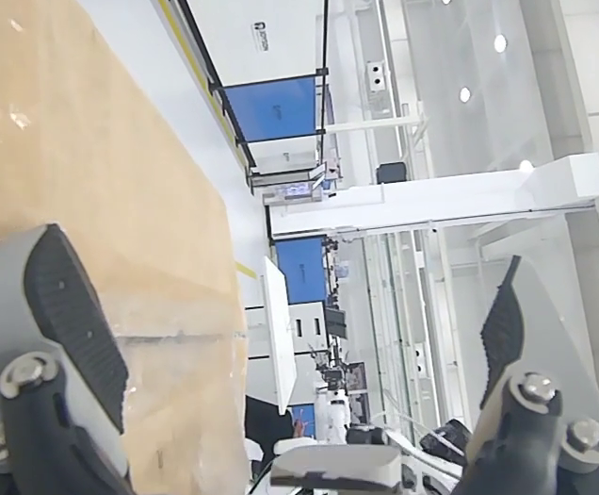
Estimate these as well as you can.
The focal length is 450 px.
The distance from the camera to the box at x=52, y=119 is 13 centimetres.
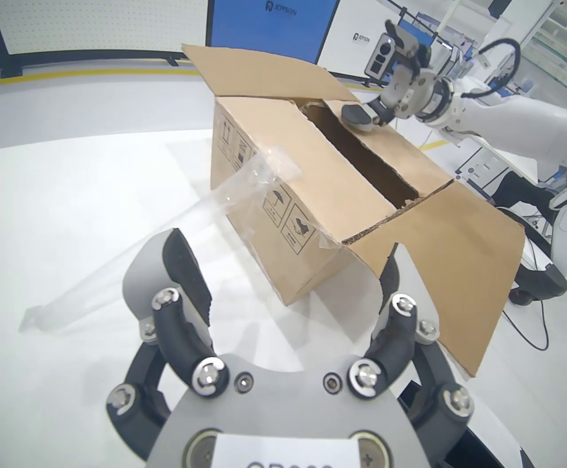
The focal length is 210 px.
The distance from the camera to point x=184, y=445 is 5 centimetres.
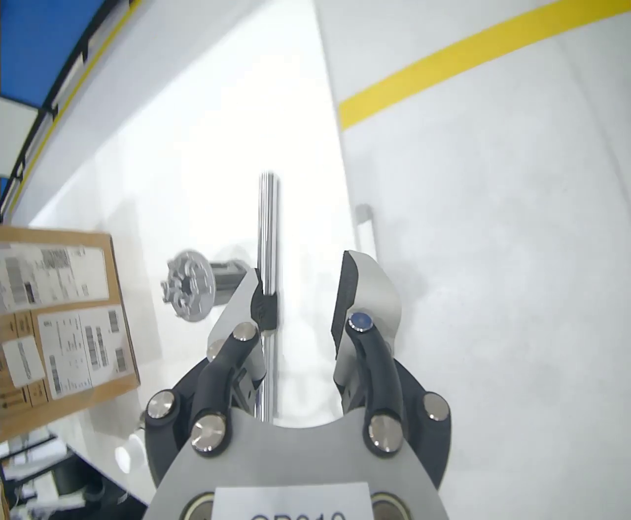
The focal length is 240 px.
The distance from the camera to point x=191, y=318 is 19 centimetres.
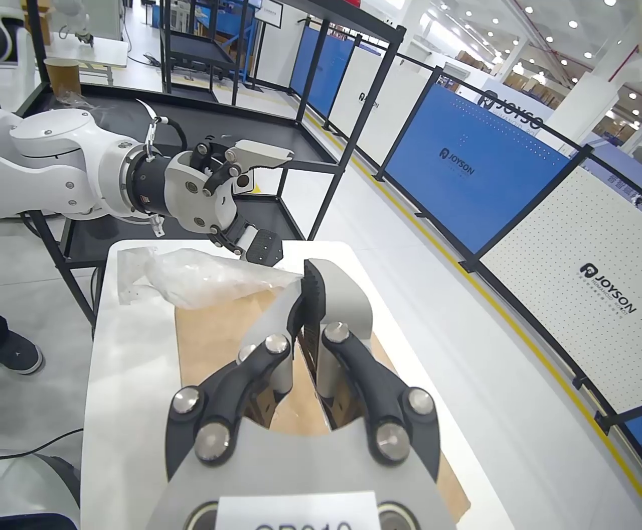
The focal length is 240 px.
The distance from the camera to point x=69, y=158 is 21 centimetres.
